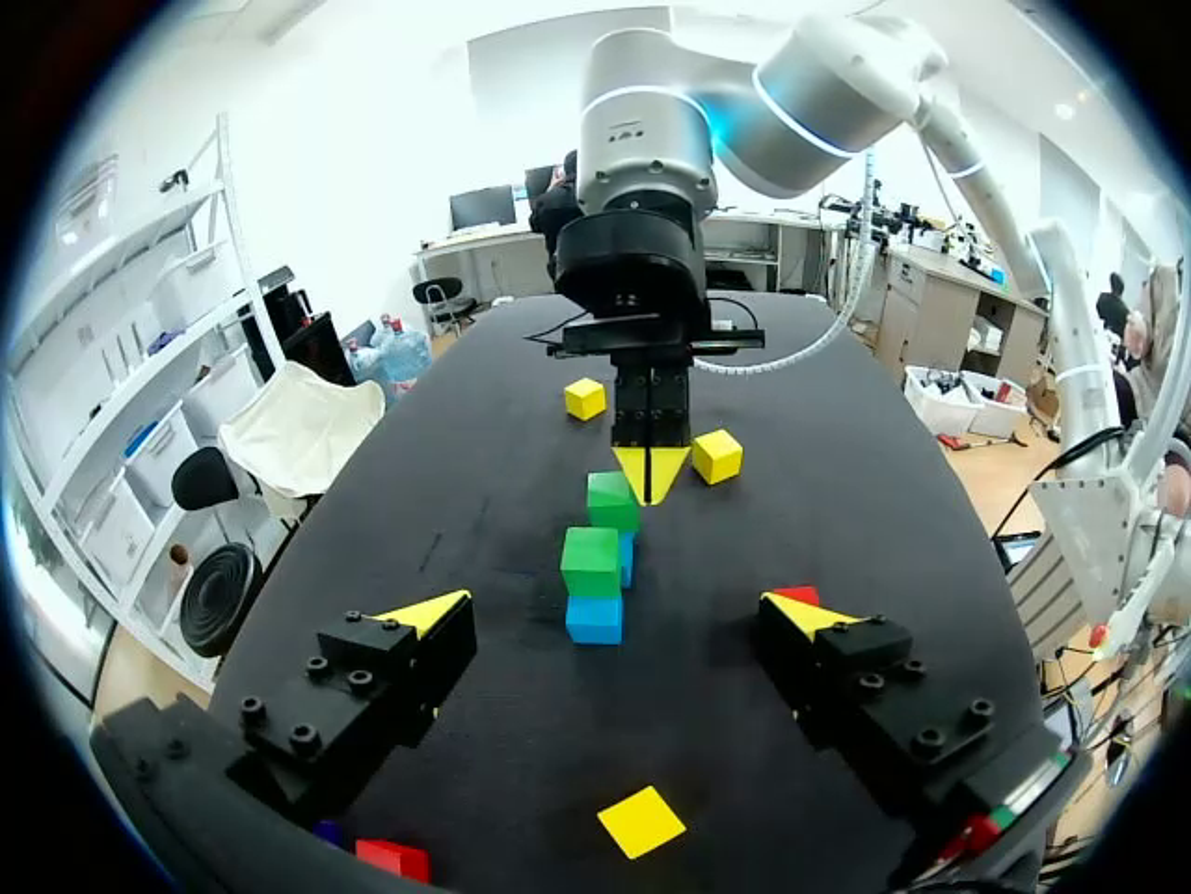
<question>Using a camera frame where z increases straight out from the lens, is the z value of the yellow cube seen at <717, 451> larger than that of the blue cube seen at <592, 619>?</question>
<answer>Yes</answer>
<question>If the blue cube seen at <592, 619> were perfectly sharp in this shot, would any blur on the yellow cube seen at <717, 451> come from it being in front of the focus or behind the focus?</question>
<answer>Behind the focus</answer>
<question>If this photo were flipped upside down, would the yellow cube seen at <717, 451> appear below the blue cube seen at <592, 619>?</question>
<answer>Yes</answer>
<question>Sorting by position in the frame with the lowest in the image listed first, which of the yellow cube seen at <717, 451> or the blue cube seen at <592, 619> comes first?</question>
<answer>The blue cube</answer>
